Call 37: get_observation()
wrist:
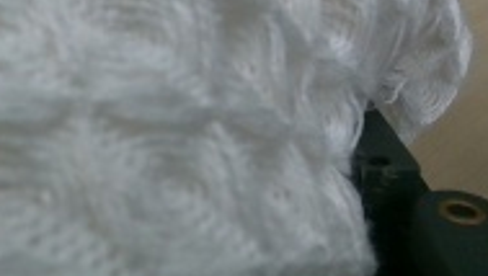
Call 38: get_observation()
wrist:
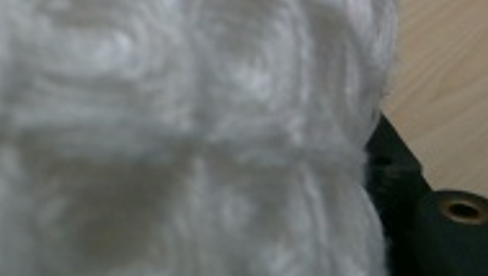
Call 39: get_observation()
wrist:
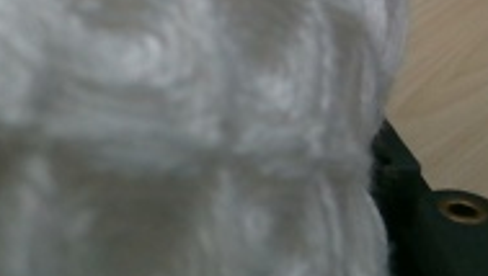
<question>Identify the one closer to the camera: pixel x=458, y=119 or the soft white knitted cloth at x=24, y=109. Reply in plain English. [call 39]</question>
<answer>In the comparison between pixel x=458, y=119 and the soft white knitted cloth at x=24, y=109, the closer to the camera is the soft white knitted cloth at x=24, y=109.</answer>
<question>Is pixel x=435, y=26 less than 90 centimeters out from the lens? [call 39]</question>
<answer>yes</answer>
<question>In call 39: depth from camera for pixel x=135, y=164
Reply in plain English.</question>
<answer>Pixel x=135, y=164 is at a depth of 5.2 centimeters.</answer>
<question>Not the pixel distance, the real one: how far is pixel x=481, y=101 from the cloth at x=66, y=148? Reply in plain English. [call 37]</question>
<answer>Between pixel x=481, y=101 and the cloth at x=66, y=148, the distance is 23.9 centimeters.</answer>
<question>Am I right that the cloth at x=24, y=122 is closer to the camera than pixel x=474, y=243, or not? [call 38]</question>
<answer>yes</answer>
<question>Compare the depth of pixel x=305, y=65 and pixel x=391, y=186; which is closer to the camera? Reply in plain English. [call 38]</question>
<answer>Of pixel x=305, y=65 and pixel x=391, y=186, the camera is closer to pixel x=305, y=65.</answer>
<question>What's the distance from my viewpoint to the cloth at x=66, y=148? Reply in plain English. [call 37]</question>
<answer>Along the camera's viewing axis, the cloth at x=66, y=148 is 5.6 centimeters out.</answer>
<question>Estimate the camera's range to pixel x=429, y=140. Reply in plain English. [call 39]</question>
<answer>Pixel x=429, y=140 has a depth from the camera of 27.3 centimeters.</answer>
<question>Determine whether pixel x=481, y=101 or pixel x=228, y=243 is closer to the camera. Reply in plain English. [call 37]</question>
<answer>Checking pixel x=481, y=101 against pixel x=228, y=243, the one with less depth is pixel x=228, y=243.</answer>
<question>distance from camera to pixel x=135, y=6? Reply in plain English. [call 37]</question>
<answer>The distance from the camera to pixel x=135, y=6 is 6.0 centimeters.</answer>
